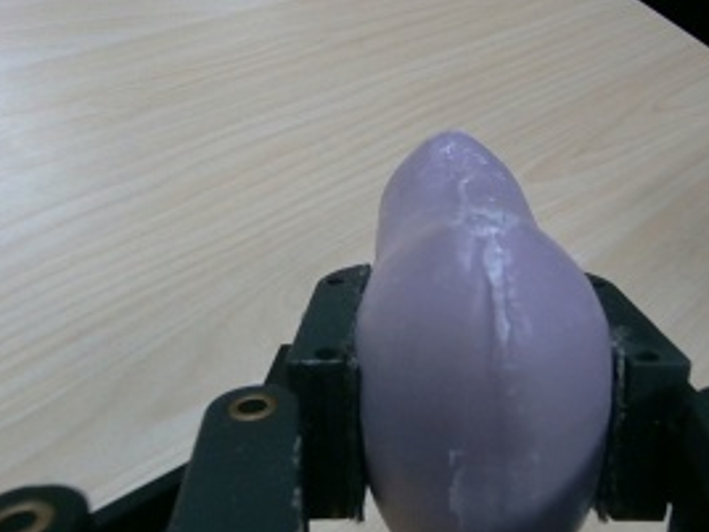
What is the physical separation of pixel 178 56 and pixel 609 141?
0.940 feet

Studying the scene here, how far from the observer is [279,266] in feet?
0.95

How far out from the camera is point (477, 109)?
1.242ft

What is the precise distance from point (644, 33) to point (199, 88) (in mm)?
367

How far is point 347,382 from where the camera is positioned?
0.252 ft

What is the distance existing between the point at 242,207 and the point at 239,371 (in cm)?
9.4

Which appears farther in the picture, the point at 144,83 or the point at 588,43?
the point at 588,43

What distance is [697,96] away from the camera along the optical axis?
0.42 metres

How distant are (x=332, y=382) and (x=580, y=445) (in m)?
0.03

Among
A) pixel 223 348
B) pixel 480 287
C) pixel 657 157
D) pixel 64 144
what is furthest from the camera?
pixel 657 157

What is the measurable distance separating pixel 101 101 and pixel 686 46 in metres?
0.45

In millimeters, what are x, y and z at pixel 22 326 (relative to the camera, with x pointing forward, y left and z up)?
(260, 140, -26)

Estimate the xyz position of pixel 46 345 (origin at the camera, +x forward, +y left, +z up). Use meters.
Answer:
(0.255, 0.129, -0.034)

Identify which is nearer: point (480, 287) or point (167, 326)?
point (480, 287)

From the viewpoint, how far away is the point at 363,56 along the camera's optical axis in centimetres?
39.7

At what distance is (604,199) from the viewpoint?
0.34m

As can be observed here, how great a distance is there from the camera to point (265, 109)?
1.165ft

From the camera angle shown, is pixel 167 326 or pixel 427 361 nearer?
pixel 427 361

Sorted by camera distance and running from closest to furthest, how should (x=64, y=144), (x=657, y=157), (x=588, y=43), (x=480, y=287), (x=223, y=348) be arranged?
1. (x=480, y=287)
2. (x=223, y=348)
3. (x=64, y=144)
4. (x=657, y=157)
5. (x=588, y=43)

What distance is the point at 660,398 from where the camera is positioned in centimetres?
7.2

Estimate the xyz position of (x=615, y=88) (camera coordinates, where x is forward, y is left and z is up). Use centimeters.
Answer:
(41.2, -19.5, 13.3)

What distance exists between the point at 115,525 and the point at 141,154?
11.18 inches

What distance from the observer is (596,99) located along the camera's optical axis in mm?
402
